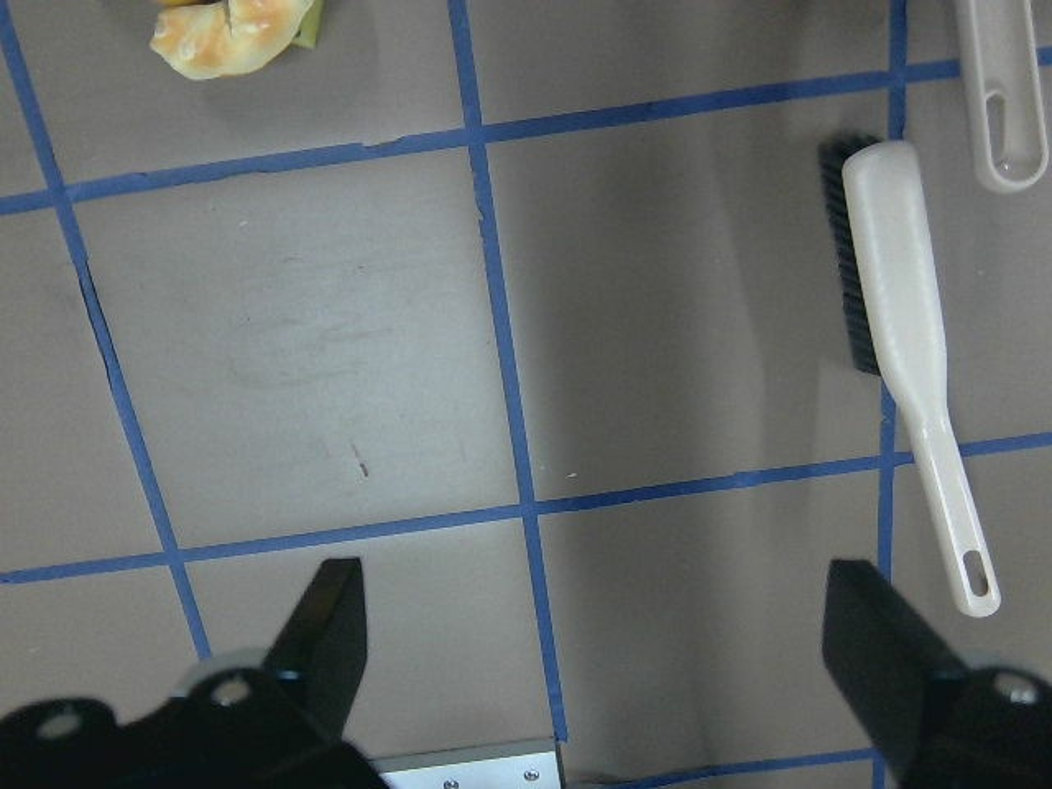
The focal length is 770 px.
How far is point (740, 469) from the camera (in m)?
0.51
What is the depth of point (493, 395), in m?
0.48
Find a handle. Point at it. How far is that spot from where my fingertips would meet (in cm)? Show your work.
Where the fingertips would meet: pixel (595, 578), depth ≈ 15.9 cm
Handle: pixel (962, 543), depth ≈ 43.6 cm
Ahead = object depth − fingertip depth = 43.6 − 15.9 = 27.7 cm
Right of the fingertips ≈ 22.9 cm
Down from the fingertips ≈ 4.7 cm
Total distance = √(ahead² + right² + down²) = √(27.7² + 22.9² + 4.7²) = 36.2 cm
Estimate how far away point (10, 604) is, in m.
0.52
